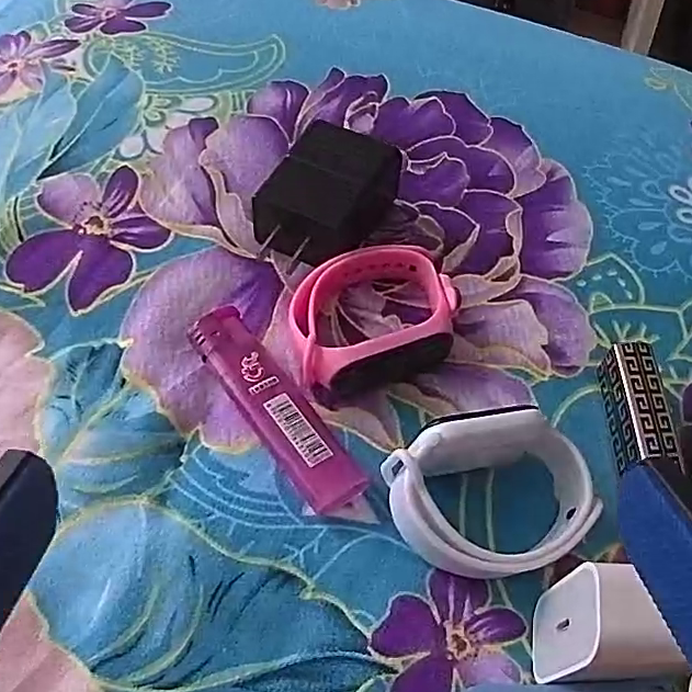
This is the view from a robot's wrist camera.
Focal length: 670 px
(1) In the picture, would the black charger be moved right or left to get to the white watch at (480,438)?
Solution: right
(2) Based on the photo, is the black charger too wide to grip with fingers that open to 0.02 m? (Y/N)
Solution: Y.
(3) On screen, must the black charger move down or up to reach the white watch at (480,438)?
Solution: down
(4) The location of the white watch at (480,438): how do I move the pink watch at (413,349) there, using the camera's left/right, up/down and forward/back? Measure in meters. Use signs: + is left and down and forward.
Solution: [-0.014, +0.020, -0.040]
